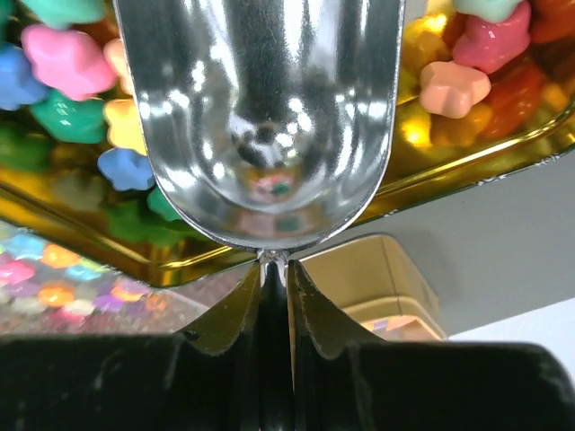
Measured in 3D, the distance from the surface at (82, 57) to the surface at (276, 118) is 61 millimeters.
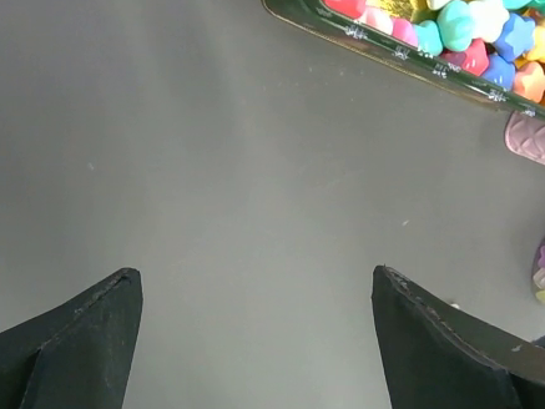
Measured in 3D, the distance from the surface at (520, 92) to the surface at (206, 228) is 184 millimeters.
